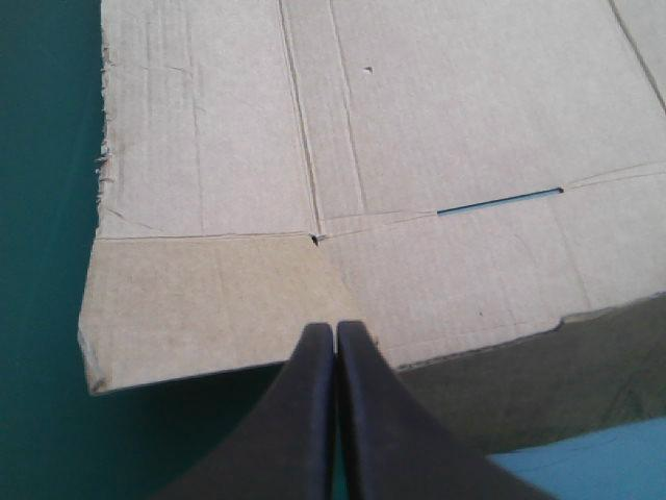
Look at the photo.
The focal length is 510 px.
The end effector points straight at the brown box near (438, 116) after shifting two inches right and one inch up.
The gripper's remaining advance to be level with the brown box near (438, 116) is seven inches.
